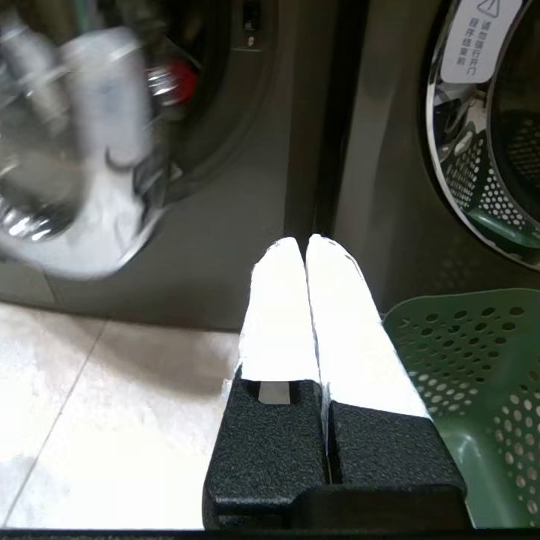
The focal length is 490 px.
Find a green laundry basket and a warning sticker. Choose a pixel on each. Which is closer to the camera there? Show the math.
Green laundry basket: at (520, 373), depth ≈ 70.3 cm
Warning sticker: at (483, 21), depth ≈ 45.5 cm
Compare the depths: 45.5 < 70.3
Answer: warning sticker
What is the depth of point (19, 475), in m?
0.761
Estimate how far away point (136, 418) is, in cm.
83.1
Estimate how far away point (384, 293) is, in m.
0.763
